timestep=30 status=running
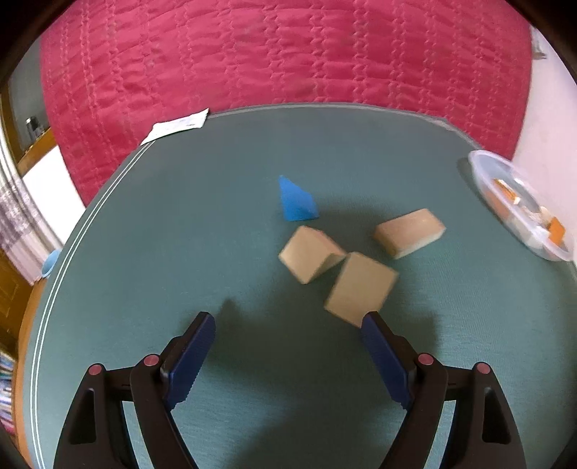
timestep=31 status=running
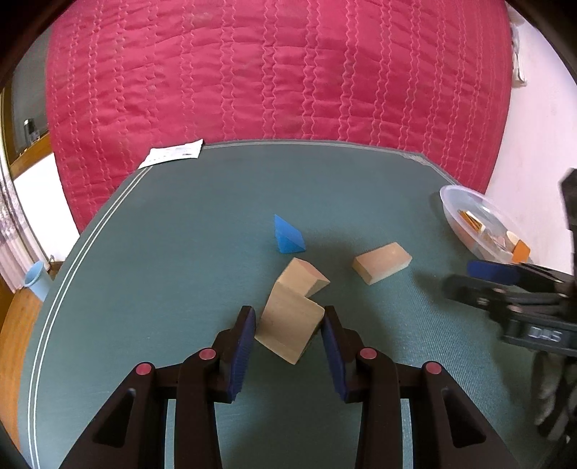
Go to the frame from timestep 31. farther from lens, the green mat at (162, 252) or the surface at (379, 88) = the surface at (379, 88)
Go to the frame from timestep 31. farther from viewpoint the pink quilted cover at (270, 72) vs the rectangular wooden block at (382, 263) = the pink quilted cover
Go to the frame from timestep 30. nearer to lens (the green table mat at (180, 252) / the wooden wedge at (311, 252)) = the wooden wedge
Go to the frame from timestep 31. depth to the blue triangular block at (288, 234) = 0.208m
